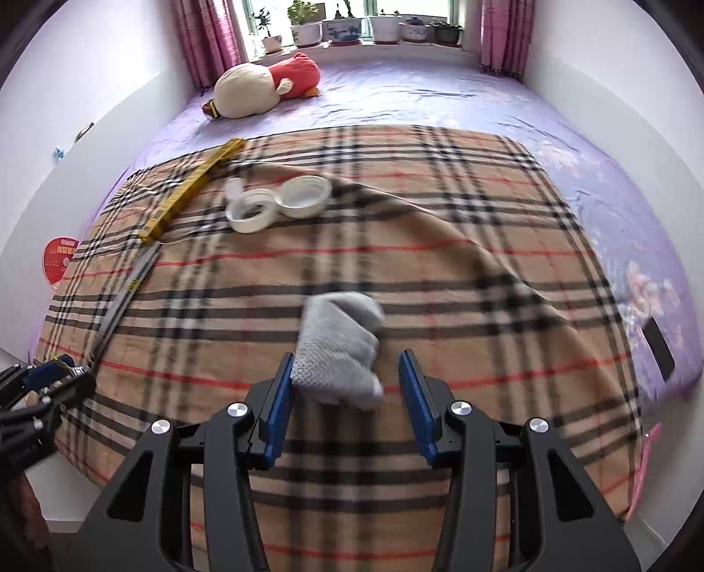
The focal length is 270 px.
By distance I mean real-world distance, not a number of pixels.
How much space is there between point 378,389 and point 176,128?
1.53 m

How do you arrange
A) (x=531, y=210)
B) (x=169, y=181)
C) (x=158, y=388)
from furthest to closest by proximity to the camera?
(x=169, y=181) → (x=531, y=210) → (x=158, y=388)

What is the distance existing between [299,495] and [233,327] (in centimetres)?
9.9

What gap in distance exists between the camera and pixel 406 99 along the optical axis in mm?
908

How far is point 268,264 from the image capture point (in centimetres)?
16.9

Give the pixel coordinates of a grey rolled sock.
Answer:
(341, 347)

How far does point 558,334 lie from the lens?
122mm

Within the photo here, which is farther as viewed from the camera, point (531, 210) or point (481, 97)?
point (481, 97)

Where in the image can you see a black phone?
[659, 347]

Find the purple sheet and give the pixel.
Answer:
[440, 97]

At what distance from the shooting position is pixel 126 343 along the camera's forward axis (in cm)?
14.4

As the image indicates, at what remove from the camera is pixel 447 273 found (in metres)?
0.15

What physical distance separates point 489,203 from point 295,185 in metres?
0.15

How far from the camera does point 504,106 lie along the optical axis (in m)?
0.91

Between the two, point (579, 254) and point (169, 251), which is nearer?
point (579, 254)

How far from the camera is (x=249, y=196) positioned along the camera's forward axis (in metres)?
0.20

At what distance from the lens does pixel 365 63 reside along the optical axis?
1.21 m

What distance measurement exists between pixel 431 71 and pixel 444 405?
67.60 inches

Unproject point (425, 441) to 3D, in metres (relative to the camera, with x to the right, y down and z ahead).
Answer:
(0.022, 0.044, 0.068)

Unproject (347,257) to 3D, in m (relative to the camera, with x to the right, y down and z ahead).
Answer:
(-0.002, -0.020, 0.167)
